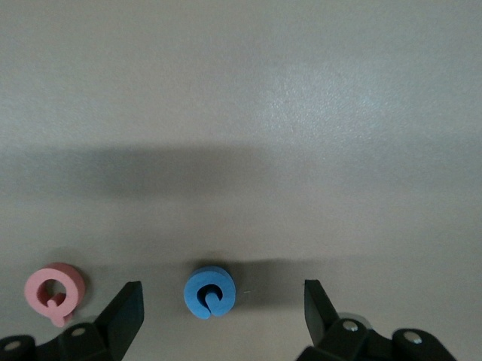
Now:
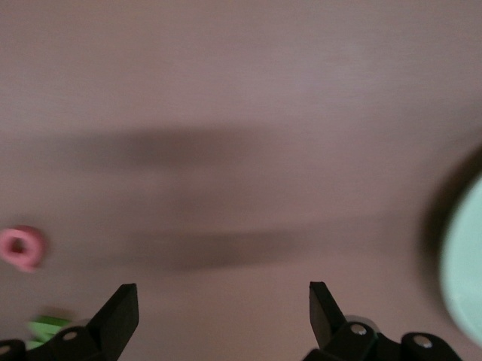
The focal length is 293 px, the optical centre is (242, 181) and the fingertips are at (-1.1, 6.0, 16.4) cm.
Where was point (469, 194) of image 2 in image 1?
out of view
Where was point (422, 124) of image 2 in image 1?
out of view
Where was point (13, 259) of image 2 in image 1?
[45, 308]
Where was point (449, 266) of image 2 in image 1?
out of view
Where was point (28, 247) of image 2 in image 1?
[63, 293]
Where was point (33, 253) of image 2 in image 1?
[68, 301]
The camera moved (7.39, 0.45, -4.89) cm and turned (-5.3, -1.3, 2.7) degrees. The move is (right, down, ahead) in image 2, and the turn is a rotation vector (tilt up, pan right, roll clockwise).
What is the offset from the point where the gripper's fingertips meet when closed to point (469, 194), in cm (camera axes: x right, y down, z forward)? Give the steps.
Same point in image 1: out of view, so can't triangulate
Estimated depth ≈ 20.2 cm
Right of the camera ≈ 15.9 cm
Down from the camera ≈ 0.9 cm
From the fingertips = (right, down, depth) − fingertips = (15.9, 0.9, 20.2) − (-1.1, 6.0, 16.4) = (17.0, -5.1, 3.8) cm
Would closing now pinch that exact spot? no
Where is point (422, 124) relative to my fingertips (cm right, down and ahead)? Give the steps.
Same point in image 1: out of view, so can't triangulate
Estimated depth ≈ 21.4 cm
Right of the camera ≈ 13.3 cm
Down from the camera ≈ -4.2 cm
From the fingertips = (right, down, depth) − fingertips = (13.3, -4.2, 21.4) − (-1.1, 6.0, 16.4) = (14.4, -10.2, 5.0) cm
Would closing now pinch that exact spot? no
